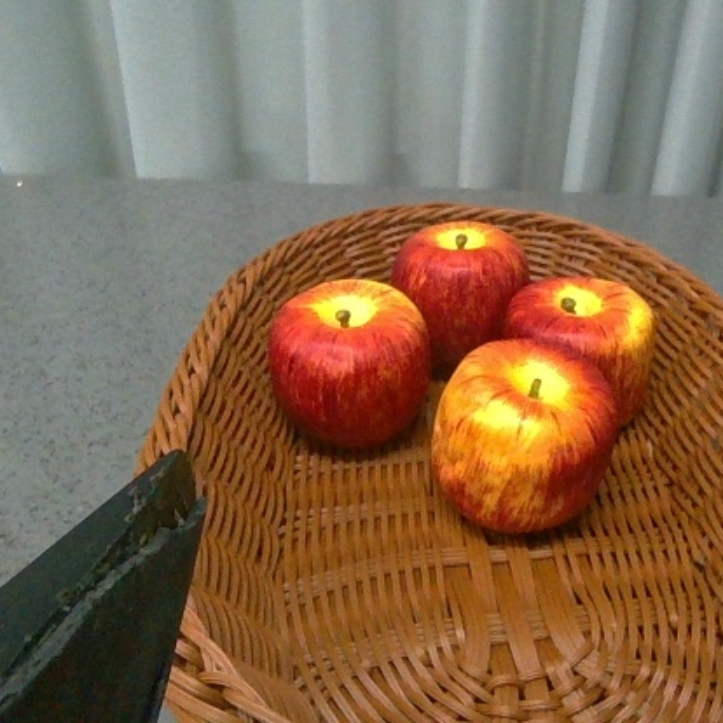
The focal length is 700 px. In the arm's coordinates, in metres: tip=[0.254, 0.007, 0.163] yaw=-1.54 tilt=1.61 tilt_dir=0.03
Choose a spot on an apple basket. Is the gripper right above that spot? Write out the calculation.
Apple basket: at (379, 620)
Where the gripper would land: below the image
Error right in the image ≈ -0.016 m
Error up in the image ≈ 0.082 m
Image right, in the arm's axes = (cos(yaw), sin(yaw)) = (cos(-1.54), sin(-1.54)) = (0.031, -1.000)
Image up, in the arm's axes = (-sin(yaw), cos(yaw)) = (1.000, 0.031)
Move = error right × image right + error up × image up = -0.016 × (0.031, -1.000) + 0.082 × (1.000, 0.031) = (0.082, 0.019) m
Goal = tip + move = (0.254, 0.007) + (0.082, 0.019) = (0.336, 0.026) m
Length of the move = √(0.082² + 0.019²) = 0.084 m
Lined up (within 0.02 m)? 0.084 ≥ 0.02, so no
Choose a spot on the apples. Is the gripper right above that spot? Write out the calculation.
Apples: at (526, 432)
Where the gripper would land: below the image
Error right in the image ≈ 0.034 m
Error up in the image ≈ 0.115 m
Image right, in the arm's axes = (cos(yaw), sin(yaw)) = (cos(-1.54), sin(-1.54)) = (0.031, -1.000)
Image up, in the arm's axes = (-sin(yaw), cos(yaw)) = (1.000, 0.031)
Move = error right × image right + error up × image up = 0.034 × (0.031, -1.000) + 0.115 × (1.000, 0.031) = (0.116, -0.030) m
Goal = tip + move = (0.254, 0.007) + (0.116, -0.030) = (0.370, -0.023) m
Length of the move = √(0.116² + (-0.030)²) = 0.120 m
Lined up (within 0.02 m)? 0.120 ≥ 0.02, so no
